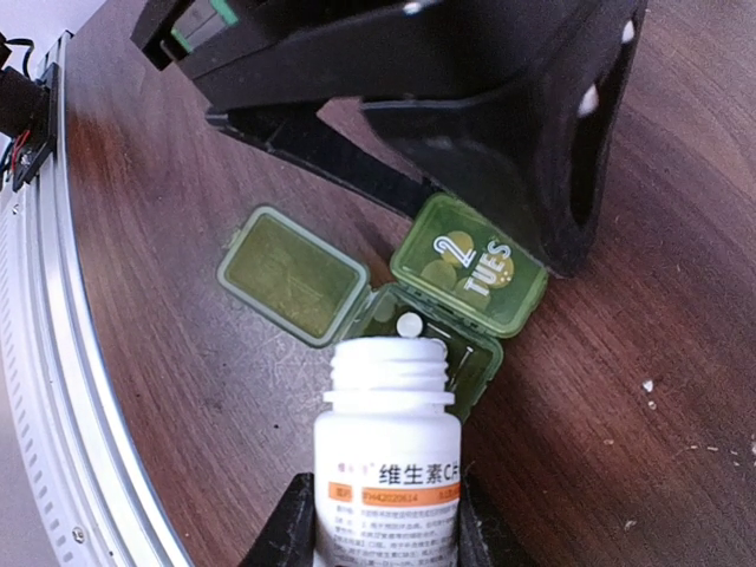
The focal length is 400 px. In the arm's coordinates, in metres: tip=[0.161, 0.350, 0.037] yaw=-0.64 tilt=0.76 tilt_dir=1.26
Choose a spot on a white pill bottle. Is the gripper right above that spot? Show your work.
White pill bottle: at (386, 442)
Where the gripper would land: (390, 495)
Error right in the picture ≈ 0.006 m
Error up in the picture ≈ 0.017 m
Picture right, in the arm's axes = (cos(yaw), sin(yaw)) = (cos(-0.64), sin(-0.64)) = (0.802, -0.597)
Picture up, in the arm's axes = (-sin(yaw), cos(yaw)) = (0.597, 0.802)
Move = error right × picture right + error up × picture up = 0.006 × (0.802, -0.597) + 0.017 × (0.597, 0.802) = (0.015, 0.010) m
Target = tip + move = (0.161, 0.350) + (0.015, 0.010) = (0.176, 0.360) m
Length of the move = √(0.015² + 0.010²) = 0.018 m
Lined up (within 0.02 m)? 0.018 < 0.02, so yes
